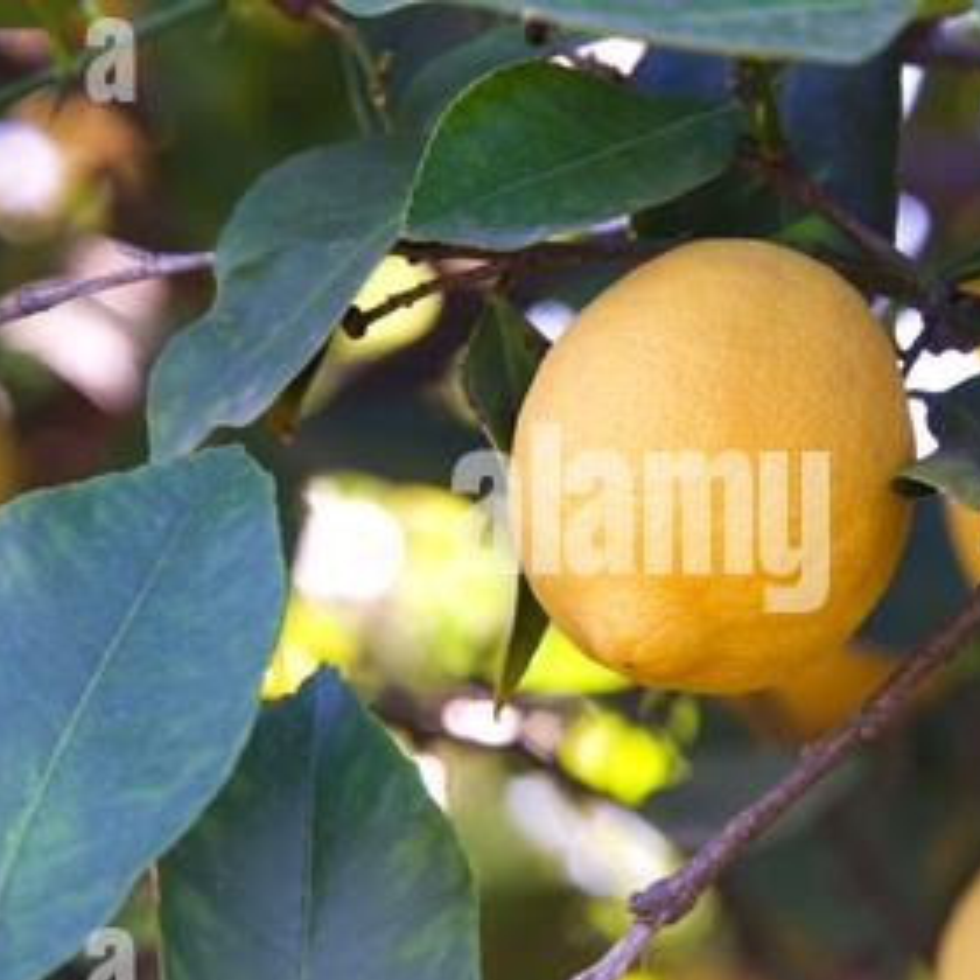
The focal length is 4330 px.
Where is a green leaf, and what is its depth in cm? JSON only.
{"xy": [498, 414], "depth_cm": 79.5}
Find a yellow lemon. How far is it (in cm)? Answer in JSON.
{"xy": [715, 467], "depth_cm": 71.9}
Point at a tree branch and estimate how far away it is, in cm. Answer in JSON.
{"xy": [806, 778], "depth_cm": 76.1}
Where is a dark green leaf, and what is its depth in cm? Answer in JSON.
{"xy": [320, 897], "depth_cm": 70.3}
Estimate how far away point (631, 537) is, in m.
0.723
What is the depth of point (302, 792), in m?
0.708
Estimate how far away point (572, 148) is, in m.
0.758
